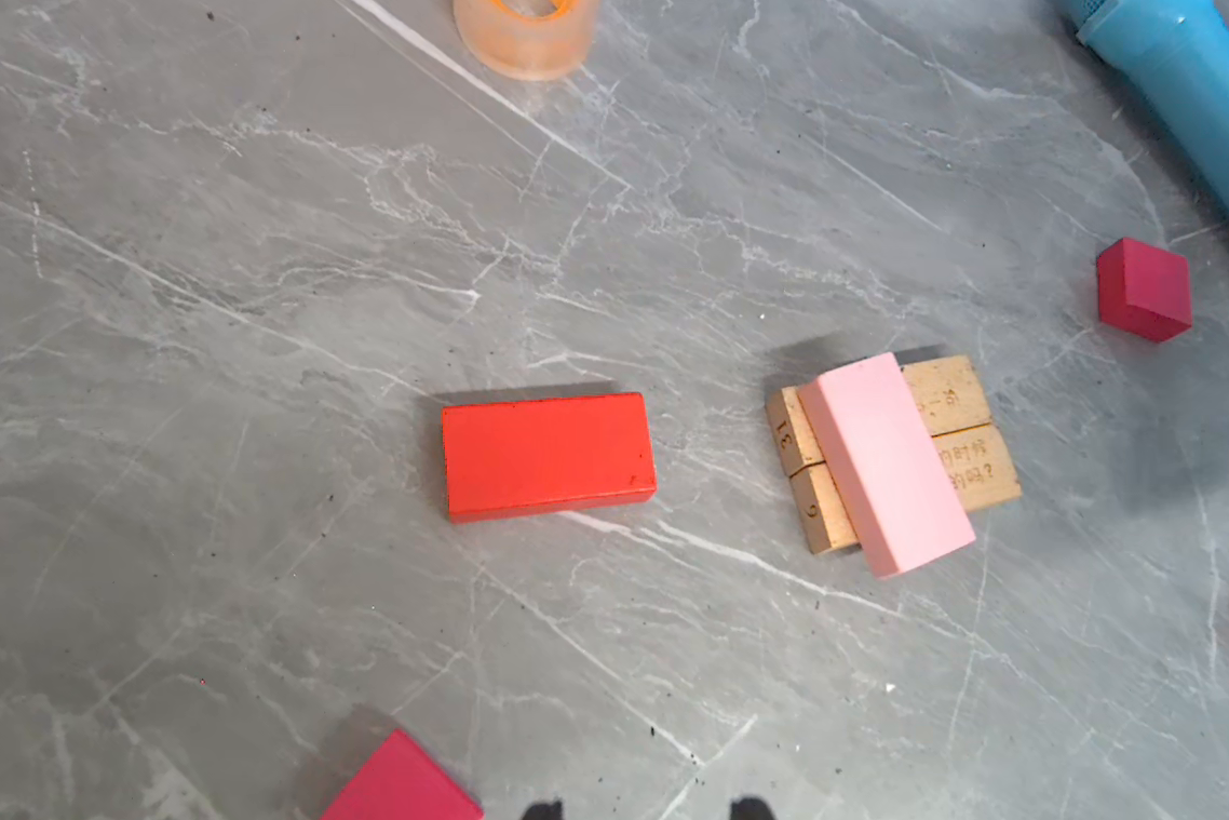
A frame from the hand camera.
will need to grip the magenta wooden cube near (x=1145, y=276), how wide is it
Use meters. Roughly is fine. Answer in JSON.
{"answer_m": 0.04}
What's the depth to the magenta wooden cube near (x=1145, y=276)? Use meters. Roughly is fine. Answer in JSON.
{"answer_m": 0.29}
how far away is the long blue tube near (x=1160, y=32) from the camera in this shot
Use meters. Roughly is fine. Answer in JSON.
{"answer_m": 0.31}
